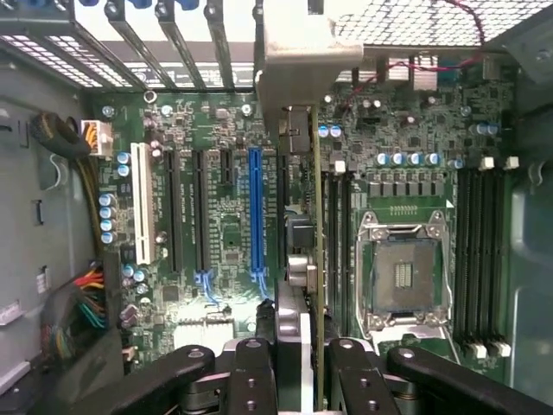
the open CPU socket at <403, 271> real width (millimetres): 76
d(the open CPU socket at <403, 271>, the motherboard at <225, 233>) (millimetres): 143
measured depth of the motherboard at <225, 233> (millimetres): 258
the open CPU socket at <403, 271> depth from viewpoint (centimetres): 27
